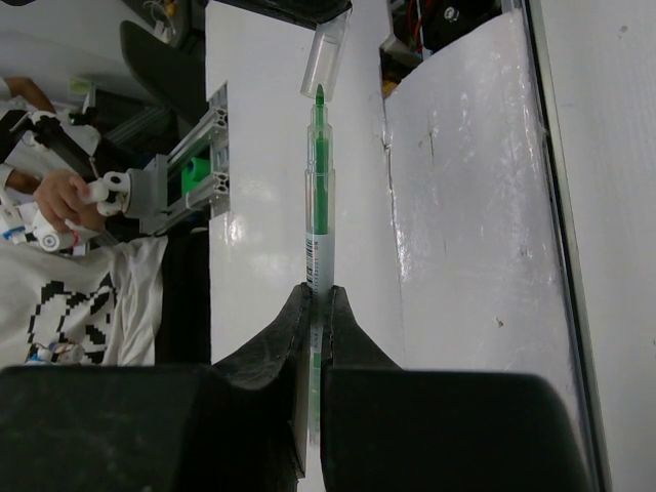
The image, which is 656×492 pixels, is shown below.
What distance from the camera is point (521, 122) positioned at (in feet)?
0.963

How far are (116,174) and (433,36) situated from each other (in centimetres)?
74.1

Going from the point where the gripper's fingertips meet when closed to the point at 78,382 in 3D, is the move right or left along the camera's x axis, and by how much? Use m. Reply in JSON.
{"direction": "left", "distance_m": 0.016}

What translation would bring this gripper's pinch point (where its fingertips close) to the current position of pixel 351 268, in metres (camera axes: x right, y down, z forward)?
(0.021, 0.008, 0.289)

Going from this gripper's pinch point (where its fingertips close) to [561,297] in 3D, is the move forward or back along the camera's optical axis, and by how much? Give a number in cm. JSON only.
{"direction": "forward", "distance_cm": 11.9}

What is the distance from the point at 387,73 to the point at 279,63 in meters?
0.224

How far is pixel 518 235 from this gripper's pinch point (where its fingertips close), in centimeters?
20.0

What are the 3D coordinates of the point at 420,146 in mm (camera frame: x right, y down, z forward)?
(77, -89, 367)

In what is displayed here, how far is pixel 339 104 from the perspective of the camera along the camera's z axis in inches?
18.34

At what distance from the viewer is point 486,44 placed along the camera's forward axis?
1.042 ft

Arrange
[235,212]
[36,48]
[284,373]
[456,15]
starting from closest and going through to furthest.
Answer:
[284,373] < [456,15] < [235,212] < [36,48]

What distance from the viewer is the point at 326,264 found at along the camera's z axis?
0.445 ft

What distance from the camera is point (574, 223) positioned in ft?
0.874

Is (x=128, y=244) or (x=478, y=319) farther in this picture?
(x=128, y=244)

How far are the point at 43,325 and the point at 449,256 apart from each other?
3.177 ft

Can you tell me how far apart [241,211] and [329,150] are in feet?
1.772

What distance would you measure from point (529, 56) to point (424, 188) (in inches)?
5.01

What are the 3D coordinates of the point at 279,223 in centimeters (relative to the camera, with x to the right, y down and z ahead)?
(-7.9, -2.6, 55.5)

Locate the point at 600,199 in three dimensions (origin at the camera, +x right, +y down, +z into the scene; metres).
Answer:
(0.169, -0.028, 0.255)

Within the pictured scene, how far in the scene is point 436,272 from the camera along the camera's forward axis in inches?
13.64

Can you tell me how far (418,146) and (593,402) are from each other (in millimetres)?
239

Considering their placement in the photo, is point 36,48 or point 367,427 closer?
point 367,427

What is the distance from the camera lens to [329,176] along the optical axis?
0.127 meters

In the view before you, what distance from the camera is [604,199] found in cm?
25.4

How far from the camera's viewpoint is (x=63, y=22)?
7.288 ft

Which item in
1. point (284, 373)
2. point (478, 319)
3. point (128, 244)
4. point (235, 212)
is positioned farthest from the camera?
point (128, 244)

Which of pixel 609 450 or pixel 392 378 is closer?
pixel 392 378
